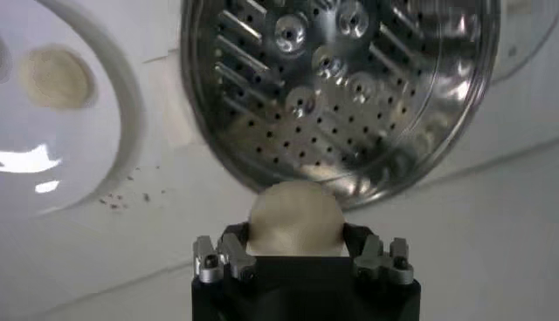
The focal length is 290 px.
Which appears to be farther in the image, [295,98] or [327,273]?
[295,98]

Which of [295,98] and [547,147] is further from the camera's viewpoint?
[547,147]

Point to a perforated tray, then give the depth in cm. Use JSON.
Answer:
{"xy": [350, 79], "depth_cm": 33.6}

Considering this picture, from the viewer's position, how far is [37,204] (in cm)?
45.4

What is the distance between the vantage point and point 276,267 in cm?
15.8

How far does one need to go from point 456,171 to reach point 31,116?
755 mm

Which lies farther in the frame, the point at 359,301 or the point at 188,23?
the point at 188,23

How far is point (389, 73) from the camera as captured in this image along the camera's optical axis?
34.1cm

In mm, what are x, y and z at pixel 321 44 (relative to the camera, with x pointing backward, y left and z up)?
(-317, -43, 132)

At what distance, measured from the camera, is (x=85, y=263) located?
0.521 metres

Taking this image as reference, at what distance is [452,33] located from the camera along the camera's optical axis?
31.4 cm

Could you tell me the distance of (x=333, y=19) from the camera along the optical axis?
0.310m

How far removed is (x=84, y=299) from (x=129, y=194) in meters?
0.247

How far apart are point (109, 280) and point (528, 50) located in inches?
35.23

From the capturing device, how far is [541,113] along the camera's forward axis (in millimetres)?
592

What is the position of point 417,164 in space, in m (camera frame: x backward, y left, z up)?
(-0.312, -0.146, -0.001)

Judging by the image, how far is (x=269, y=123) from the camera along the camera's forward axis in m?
0.341

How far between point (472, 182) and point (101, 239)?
0.728m
